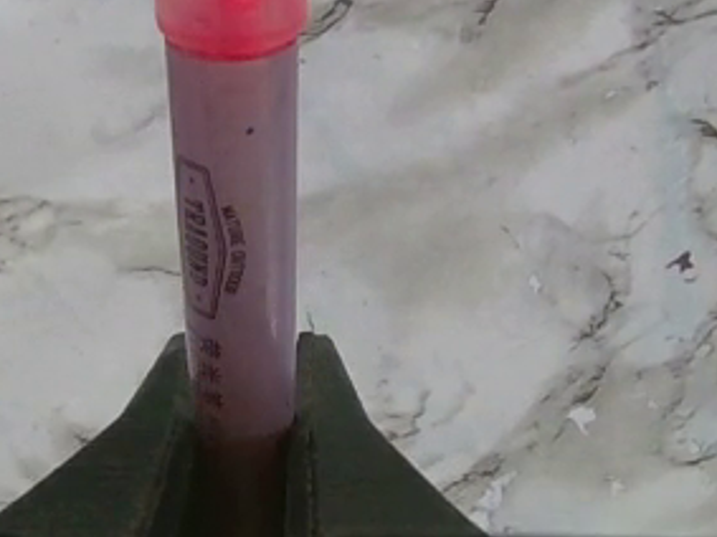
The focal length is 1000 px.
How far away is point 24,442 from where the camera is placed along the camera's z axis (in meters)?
0.22

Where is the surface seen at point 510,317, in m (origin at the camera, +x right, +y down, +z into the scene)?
(0.036, 0.012, 0.240)

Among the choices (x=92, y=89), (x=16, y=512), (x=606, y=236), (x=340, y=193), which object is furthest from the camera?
(x=606, y=236)

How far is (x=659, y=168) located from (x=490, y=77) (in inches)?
1.95

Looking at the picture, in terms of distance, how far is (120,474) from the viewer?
9.1 cm

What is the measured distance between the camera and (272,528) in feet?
0.26

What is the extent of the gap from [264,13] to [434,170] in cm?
14.5

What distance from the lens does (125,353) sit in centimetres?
21.8

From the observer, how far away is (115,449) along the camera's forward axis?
0.320 ft

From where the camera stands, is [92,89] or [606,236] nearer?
[92,89]

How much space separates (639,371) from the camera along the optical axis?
0.26 metres

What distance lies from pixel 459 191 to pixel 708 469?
0.12 meters

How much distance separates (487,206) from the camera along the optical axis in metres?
0.23

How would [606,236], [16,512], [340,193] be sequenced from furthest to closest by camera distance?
[606,236]
[340,193]
[16,512]

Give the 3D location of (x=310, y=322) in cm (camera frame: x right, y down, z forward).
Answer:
(-1.1, 1.2, 22.6)

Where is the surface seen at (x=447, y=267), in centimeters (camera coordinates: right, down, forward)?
(2.0, 0.0, 22.9)

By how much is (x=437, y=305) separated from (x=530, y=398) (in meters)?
0.04

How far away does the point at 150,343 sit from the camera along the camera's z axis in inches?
8.61

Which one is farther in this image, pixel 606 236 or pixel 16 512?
pixel 606 236

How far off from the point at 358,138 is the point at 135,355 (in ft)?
0.23

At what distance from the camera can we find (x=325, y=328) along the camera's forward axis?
22.8 cm

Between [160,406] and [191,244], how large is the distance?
0.094 feet
